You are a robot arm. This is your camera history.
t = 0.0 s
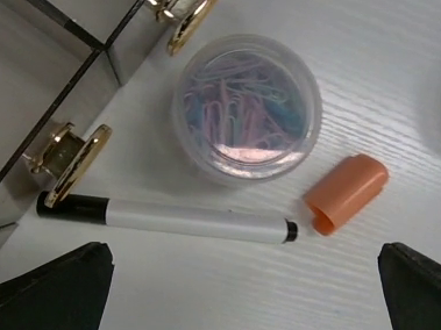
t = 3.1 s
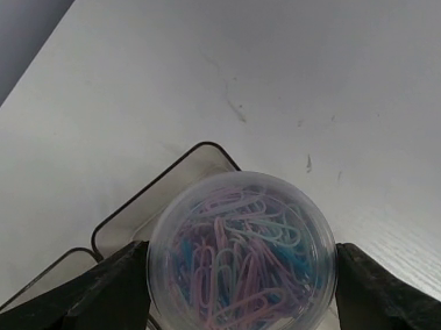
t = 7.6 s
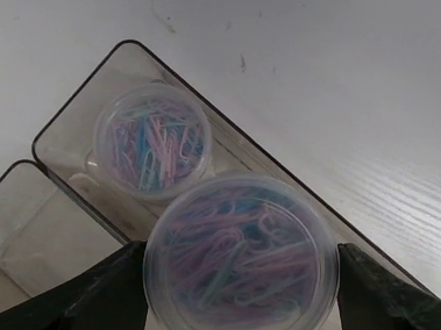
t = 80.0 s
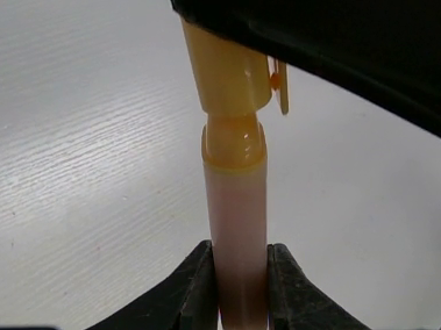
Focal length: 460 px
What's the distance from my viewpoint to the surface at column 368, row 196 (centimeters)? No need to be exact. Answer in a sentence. The estimated depth of the surface at column 368, row 196 from the camera is 48 cm.
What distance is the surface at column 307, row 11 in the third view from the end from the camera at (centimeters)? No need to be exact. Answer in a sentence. The camera sees the surface at column 307, row 11 in the third view from the end at a depth of 29 cm.
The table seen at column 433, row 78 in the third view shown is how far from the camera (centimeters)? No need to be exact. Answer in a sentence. The depth at the table seen at column 433, row 78 in the third view shown is 27 cm.
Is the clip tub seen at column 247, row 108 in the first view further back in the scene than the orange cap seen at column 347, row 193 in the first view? nope
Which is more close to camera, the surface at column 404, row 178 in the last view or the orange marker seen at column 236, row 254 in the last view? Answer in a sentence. Weighing the surface at column 404, row 178 in the last view against the orange marker seen at column 236, row 254 in the last view for camera distance, the nearer is the orange marker seen at column 236, row 254 in the last view.
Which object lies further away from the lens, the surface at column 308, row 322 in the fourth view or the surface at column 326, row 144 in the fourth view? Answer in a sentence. Between the surface at column 308, row 322 in the fourth view and the surface at column 326, row 144 in the fourth view, the one lying at greater depth is the surface at column 326, row 144 in the fourth view.
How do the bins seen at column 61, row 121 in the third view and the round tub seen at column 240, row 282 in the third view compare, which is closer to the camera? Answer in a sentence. Of the bins seen at column 61, row 121 in the third view and the round tub seen at column 240, row 282 in the third view, nearest the camera position is the round tub.
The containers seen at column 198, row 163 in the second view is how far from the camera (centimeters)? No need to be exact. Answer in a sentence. The distance between the lens and the containers seen at column 198, row 163 in the second view is 23 cm.
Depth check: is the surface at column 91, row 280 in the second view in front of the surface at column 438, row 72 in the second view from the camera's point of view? yep
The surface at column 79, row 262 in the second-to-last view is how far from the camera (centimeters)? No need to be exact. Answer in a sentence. The range from the camera to the surface at column 79, row 262 in the second-to-last view is 28 cm.
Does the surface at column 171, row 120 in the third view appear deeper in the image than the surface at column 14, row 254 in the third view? nope
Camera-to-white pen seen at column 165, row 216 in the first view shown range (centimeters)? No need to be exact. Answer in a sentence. The camera is separated from the white pen seen at column 165, row 216 in the first view shown by 22 cm.
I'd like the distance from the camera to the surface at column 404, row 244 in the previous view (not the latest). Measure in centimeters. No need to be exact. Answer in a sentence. The camera is separated from the surface at column 404, row 244 in the previous view (not the latest) by 26 cm.
